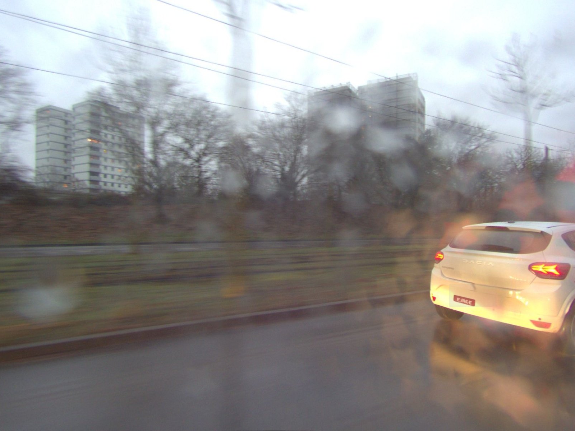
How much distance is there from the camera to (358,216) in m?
38.8

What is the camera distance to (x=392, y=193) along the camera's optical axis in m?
39.3

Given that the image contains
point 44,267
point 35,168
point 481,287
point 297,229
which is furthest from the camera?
point 297,229

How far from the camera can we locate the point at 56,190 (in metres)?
26.0

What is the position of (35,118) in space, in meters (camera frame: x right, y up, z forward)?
(-15.34, 5.67, 21.17)

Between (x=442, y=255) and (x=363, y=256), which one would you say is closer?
(x=442, y=255)

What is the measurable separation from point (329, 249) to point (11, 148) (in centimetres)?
1940

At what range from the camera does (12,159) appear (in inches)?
940

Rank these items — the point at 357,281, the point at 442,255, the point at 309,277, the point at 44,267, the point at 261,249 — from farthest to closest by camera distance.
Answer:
the point at 261,249, the point at 44,267, the point at 309,277, the point at 357,281, the point at 442,255

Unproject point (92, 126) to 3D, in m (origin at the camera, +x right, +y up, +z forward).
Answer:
(-12.07, 5.30, 21.61)

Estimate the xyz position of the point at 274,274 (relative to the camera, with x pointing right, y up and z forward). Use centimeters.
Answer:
(-32, -133, 824)

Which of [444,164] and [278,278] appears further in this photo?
[444,164]

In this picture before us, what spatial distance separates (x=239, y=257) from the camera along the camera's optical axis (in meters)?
5.92

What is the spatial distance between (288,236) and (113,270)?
763 inches

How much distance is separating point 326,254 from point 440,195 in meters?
15.6

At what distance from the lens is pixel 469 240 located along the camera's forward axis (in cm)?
423

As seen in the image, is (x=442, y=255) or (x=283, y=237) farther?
(x=283, y=237)

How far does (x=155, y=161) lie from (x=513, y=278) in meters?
25.7

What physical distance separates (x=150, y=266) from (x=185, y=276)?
1960 millimetres

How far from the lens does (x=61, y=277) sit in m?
7.23

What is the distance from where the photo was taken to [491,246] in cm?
402

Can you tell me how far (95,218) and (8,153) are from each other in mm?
7863

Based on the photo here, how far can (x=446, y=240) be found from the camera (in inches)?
173
